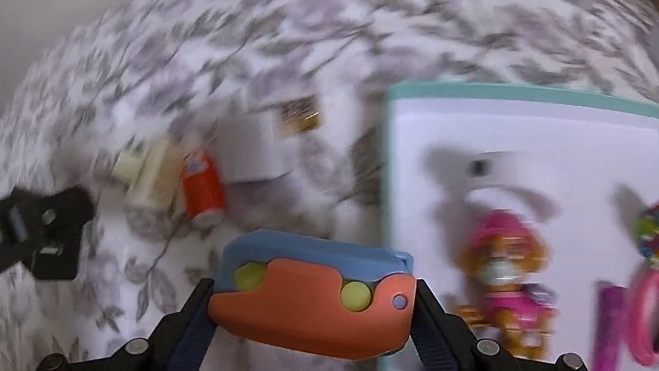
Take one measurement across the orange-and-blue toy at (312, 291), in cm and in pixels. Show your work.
True span ≈ 3.8 cm
Edges: (303, 351), (321, 239)
Span in the image = √((321 - 303)² + (351 - 239)²) = 113 px
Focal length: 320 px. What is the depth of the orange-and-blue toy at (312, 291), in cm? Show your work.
Distance = focal length · true span / span in the image = 320 · 3.8 / 113 = 10.8 cm
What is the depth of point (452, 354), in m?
0.069
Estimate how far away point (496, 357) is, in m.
0.064
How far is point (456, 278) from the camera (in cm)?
16.2
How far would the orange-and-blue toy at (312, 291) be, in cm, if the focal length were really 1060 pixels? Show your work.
Distance = focal length · true span / span in the image = 1060 · 3.8 / 113 = 35.6 cm
